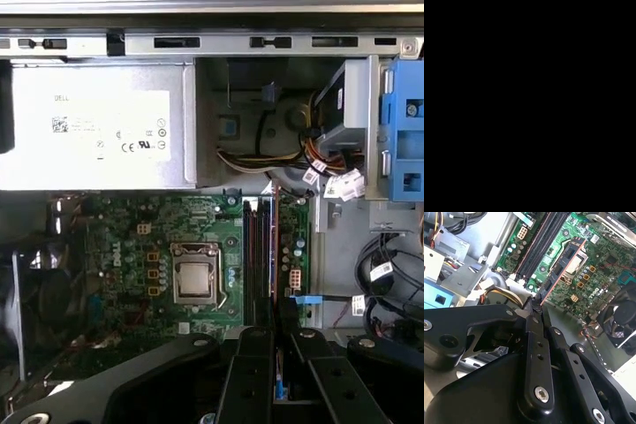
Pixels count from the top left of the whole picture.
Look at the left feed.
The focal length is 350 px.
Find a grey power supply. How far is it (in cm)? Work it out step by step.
Pixel: (87, 124)
Endpoints: (107, 65), (107, 189)
Apparent size = 189 − 65 = 124 px
Physical size ≈ 7.6 cm
Distance from the camera = focal length × physical size / apparent size = 350 × 7.6 / 124 = 21.5 cm
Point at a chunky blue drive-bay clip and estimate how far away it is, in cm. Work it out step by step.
Pixel: (420, 129)
Endpoints: (419, 200), (423, 60)
Apparent size = √((423 − 419)² + (200 − 60)²) = 140 px
Physical size ≈ 8.1 cm
Distance from the camera = focal length × physical size / apparent size = 350 × 8.1 / 140 = 20.2 cm
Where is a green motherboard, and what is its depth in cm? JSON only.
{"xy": [159, 230], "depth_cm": 36.7}
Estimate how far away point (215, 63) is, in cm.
21.8
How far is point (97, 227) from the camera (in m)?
0.37
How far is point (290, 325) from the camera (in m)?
0.13
